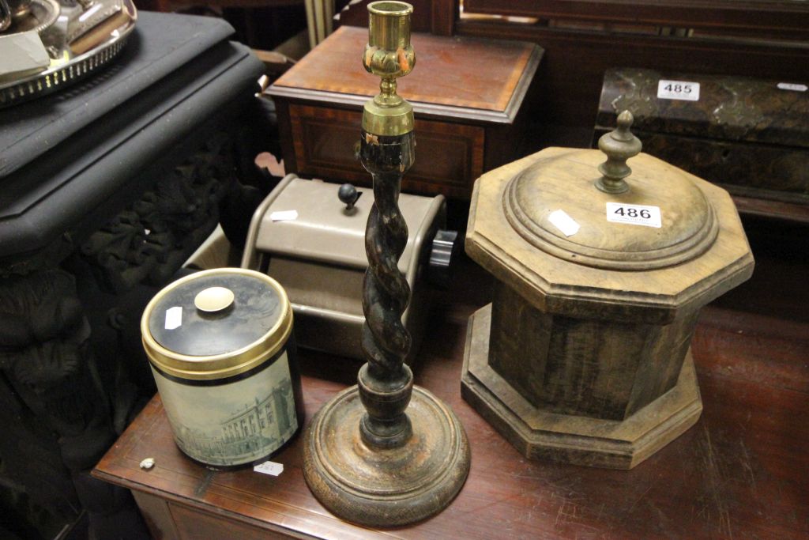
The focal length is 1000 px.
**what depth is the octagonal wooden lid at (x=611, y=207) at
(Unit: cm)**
71.0cm

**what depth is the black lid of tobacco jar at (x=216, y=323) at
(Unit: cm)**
72.5cm

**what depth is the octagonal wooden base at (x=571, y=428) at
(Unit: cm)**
76.4cm

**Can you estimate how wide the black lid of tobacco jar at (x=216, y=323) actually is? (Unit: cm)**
10.9cm

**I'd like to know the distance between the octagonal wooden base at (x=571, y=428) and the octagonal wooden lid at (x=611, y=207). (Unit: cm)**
17.5cm

